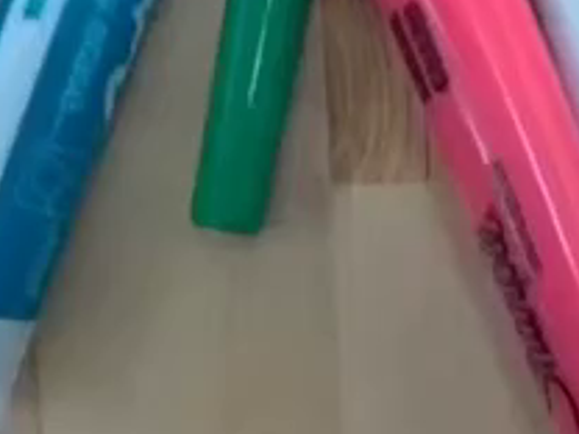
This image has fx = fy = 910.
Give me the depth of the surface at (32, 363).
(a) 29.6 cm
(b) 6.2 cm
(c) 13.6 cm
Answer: (c)
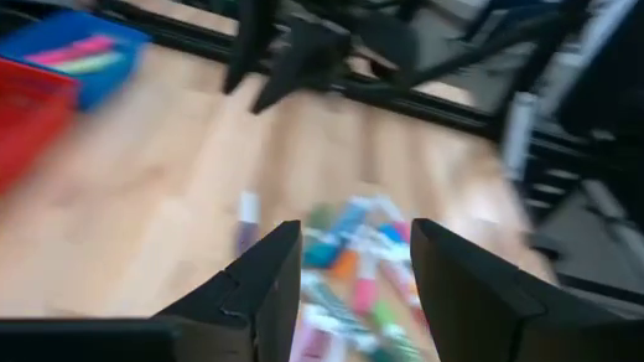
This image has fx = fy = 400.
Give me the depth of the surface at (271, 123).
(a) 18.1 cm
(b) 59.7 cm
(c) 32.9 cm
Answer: (b)
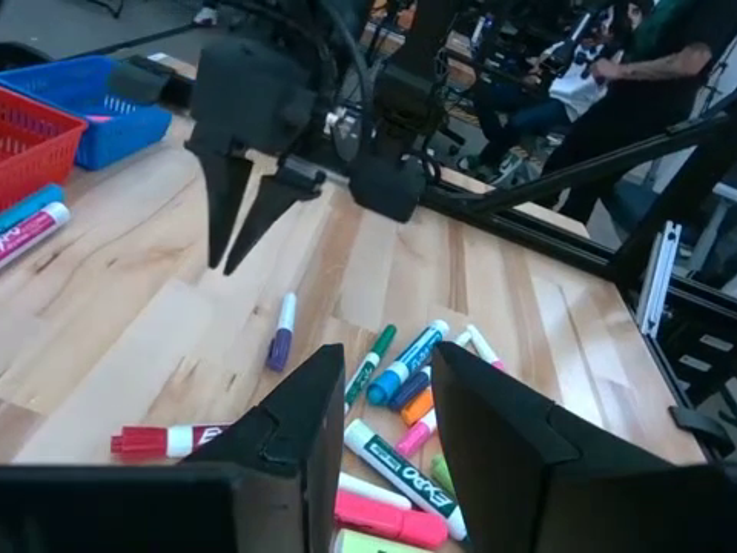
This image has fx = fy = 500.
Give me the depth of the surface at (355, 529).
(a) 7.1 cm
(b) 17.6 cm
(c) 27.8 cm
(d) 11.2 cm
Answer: (c)
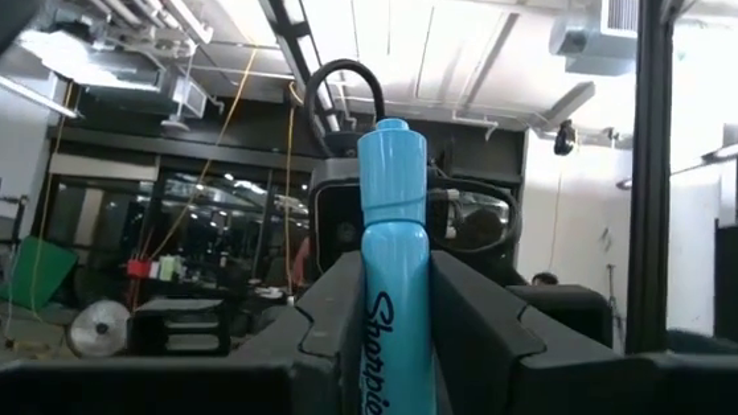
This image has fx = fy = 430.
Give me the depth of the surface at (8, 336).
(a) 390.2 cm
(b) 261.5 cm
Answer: (a)
